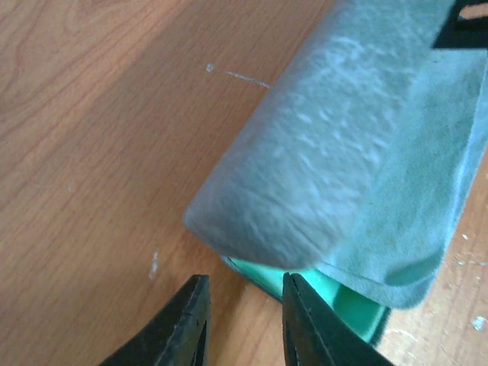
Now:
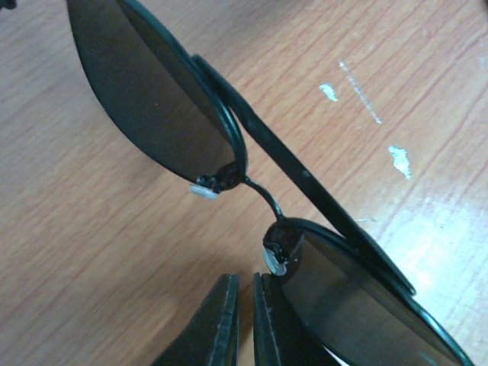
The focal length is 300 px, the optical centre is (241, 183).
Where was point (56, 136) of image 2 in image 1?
out of view
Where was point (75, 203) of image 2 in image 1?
out of view
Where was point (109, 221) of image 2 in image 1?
out of view
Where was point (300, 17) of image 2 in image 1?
out of view
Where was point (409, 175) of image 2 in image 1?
out of view
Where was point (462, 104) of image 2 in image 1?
out of view
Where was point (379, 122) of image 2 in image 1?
out of view
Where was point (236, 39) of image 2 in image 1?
out of view
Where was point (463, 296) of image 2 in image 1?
out of view
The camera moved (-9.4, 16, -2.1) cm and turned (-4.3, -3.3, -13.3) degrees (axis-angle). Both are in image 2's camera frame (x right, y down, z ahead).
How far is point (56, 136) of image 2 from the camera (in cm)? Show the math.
In image 1: out of view, so can't triangulate
Depth ≈ 9.8 cm
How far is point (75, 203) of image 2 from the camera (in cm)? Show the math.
In image 1: out of view, so can't triangulate
Depth ≈ 9.6 cm
